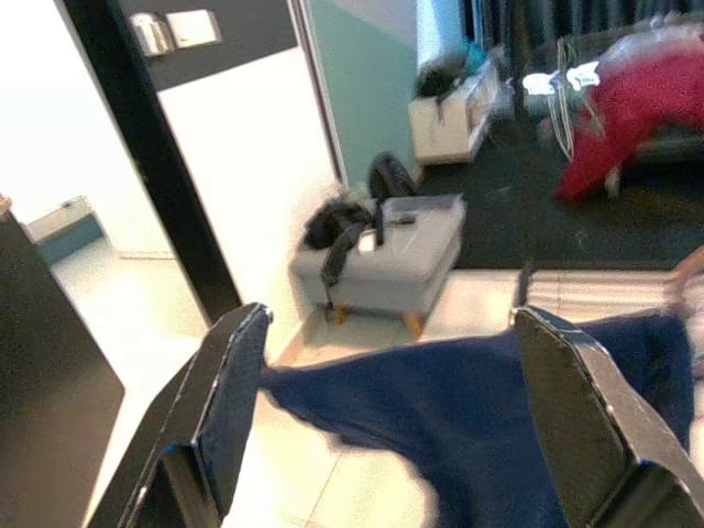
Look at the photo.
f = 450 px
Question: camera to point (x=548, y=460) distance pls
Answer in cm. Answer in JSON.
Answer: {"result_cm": 9.0}

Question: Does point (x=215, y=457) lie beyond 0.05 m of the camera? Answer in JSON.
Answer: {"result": true}

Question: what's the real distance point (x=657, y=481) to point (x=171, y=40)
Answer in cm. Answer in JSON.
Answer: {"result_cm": 117.1}

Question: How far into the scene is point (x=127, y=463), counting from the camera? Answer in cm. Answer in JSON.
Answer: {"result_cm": 6.2}

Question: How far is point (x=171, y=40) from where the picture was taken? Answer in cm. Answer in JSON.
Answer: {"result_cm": 100.0}

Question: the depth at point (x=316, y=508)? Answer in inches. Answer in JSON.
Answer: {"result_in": 39.4}

